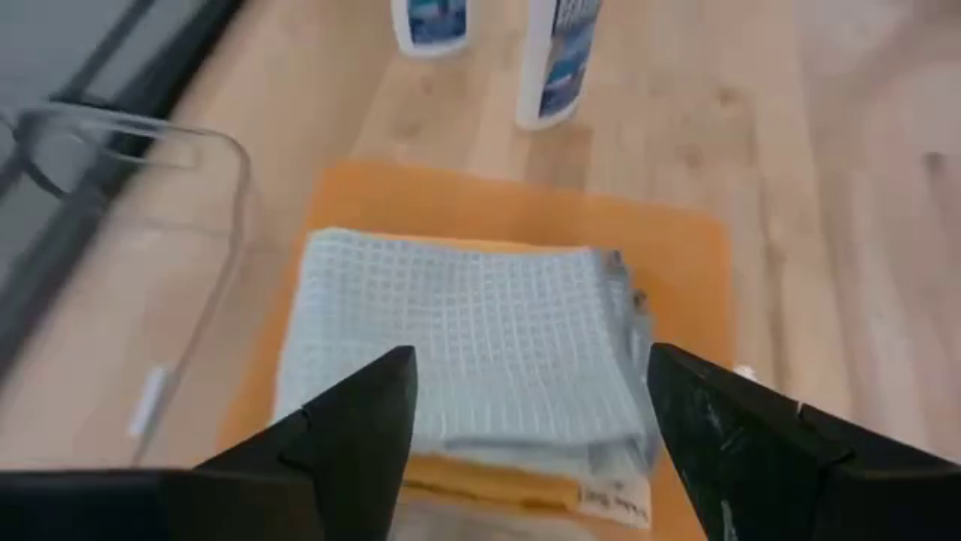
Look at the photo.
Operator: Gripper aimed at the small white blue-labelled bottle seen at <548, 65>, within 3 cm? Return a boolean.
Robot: False
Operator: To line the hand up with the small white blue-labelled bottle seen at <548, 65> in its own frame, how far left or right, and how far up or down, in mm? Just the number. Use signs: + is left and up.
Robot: (-34, 78)
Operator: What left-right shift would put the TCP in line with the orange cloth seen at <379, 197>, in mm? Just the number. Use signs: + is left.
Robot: 78
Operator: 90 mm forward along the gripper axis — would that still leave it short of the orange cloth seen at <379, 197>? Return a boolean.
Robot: True
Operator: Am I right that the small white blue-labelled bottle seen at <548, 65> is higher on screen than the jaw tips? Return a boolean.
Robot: True
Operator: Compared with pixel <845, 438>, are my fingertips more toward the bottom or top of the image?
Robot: Top
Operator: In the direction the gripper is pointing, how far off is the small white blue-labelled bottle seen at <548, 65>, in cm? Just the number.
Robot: 27.9
